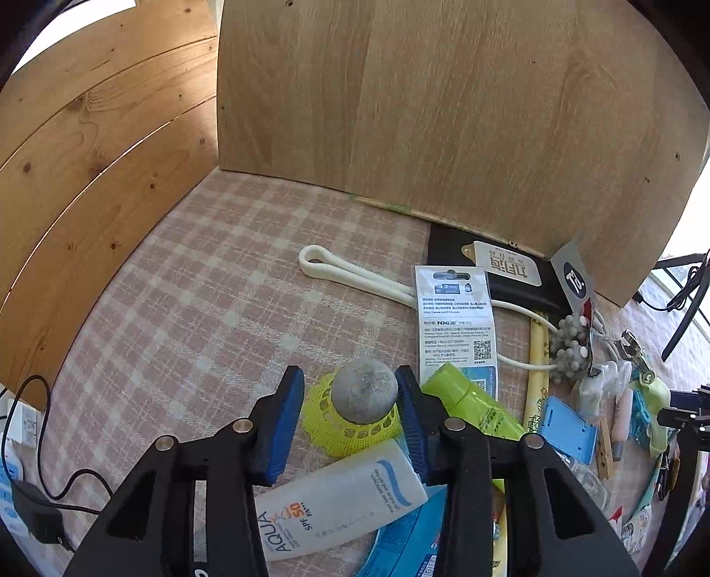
Q: Let me check the distance from the yellow shuttlecock at pixel 355,413 to point 436,360. [inches]
A: ~3.5 in
Q: Let me check the distance from the white loop strap at pixel 355,271 to the barcode card at pixel 457,320. [inches]
A: ~3.2 in
Q: Let me check the distance from the pink checked cloth at pixel 200,289 to the white sunscreen tube at pixel 337,497. [inches]
A: ~7.1 in
Q: Let me check the distance from point 362,181 to point 132,289. [inches]
A: ~9.7 in
Q: Let me check the distance from point 234,411 to point 284,175. [inches]
A: ~9.5 in
Q: Let me check the distance from point 519,453 to point 157,224. [inches]
A: ~13.5 in
Q: Taking 3 in as the threshold, is the white sunscreen tube at pixel 337,497 beyond it from the camera? (Y/N)
A: Y
Q: depth from camera for point 234,411
[inches]
A: Depth: 6.0 in.
